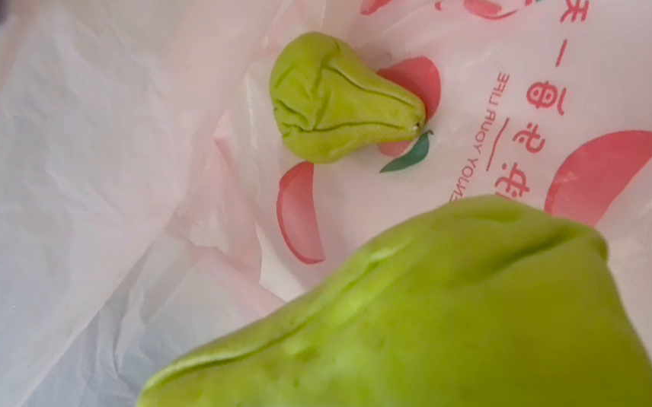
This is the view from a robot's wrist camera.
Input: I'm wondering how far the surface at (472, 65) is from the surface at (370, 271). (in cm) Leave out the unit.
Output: 19.2
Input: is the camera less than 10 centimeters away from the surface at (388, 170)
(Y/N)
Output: N.
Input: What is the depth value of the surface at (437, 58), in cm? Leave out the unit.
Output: 26.6
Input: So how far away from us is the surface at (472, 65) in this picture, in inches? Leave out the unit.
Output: 9.8
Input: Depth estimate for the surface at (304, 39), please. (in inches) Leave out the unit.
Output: 10.6
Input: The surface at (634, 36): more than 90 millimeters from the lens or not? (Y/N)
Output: Y.
